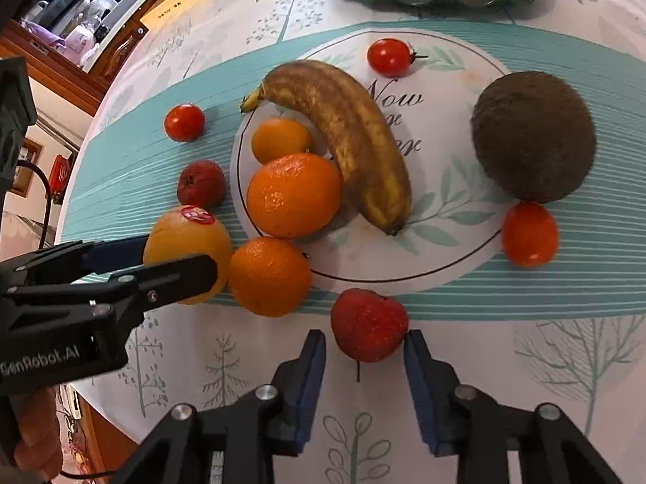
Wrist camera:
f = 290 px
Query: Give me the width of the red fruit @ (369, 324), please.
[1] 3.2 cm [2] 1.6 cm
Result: 1
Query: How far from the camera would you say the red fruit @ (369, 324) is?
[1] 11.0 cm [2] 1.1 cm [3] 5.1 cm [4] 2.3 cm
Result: 1
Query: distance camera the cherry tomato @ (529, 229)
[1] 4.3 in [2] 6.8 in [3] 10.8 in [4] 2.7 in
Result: 1
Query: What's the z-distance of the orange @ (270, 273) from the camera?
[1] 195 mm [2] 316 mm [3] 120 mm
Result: 3
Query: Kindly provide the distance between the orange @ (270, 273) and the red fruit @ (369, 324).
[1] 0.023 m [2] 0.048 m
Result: 2
